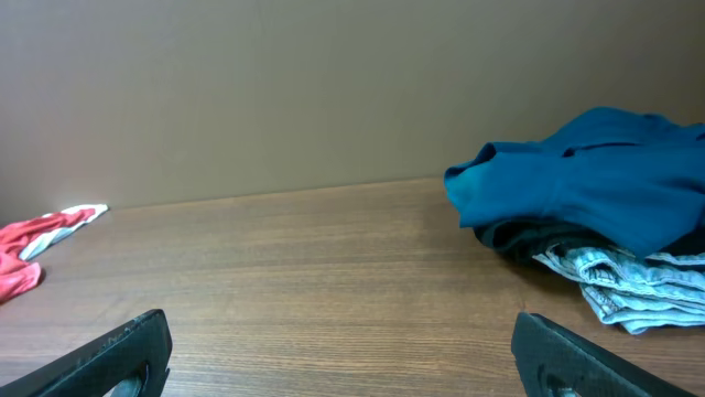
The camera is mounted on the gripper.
How much lateral travel brings the tool tip in line with the dark blue garment @ column 610, row 178? A rough figure will do. 228 millimeters right
Moving forward 160 millimeters along where it's aimed, does the hand stay short of the dark blue garment @ column 610, row 178? yes
